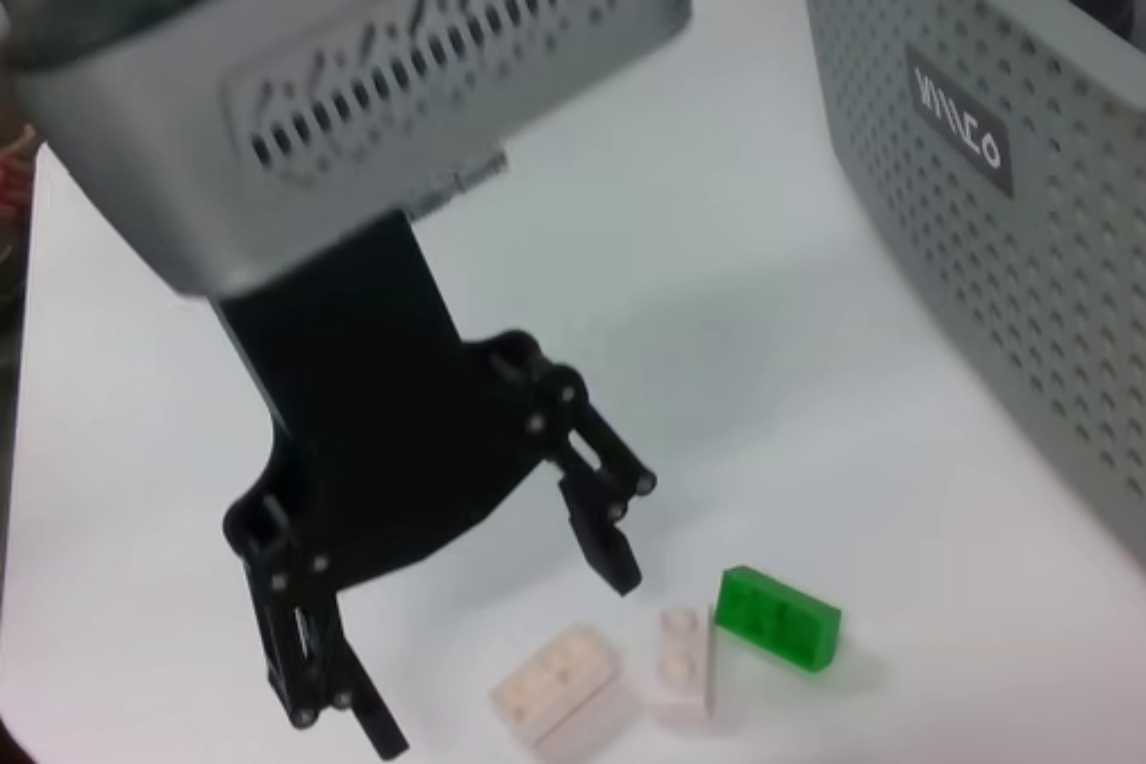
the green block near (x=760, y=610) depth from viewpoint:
14.5 in.
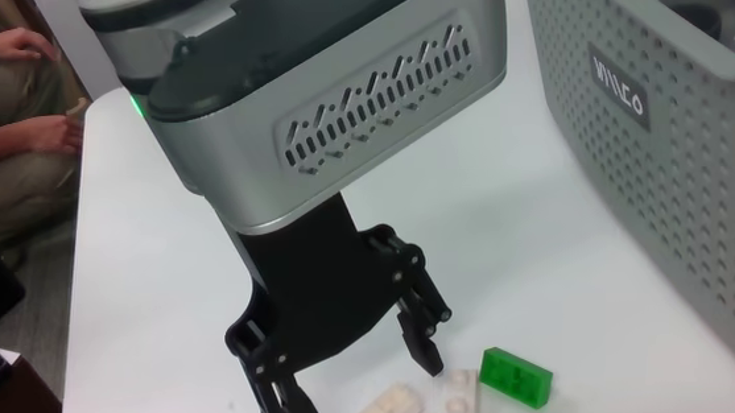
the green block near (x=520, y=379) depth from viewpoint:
14.3 in.
